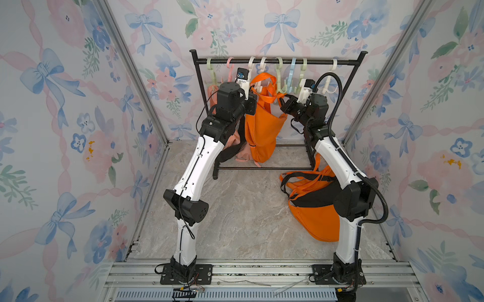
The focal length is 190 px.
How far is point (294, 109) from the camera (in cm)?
72.3
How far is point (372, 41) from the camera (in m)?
0.817
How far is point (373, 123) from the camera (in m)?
1.012
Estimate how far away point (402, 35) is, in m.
0.792
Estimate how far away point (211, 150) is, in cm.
51.4
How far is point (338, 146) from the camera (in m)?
0.610
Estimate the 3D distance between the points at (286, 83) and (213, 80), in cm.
30.0
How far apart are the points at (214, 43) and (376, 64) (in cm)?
76.1
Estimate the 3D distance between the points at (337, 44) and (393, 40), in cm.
23.2
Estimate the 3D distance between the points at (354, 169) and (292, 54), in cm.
60.8
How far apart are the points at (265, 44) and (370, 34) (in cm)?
44.7
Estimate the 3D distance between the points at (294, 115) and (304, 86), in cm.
11.2
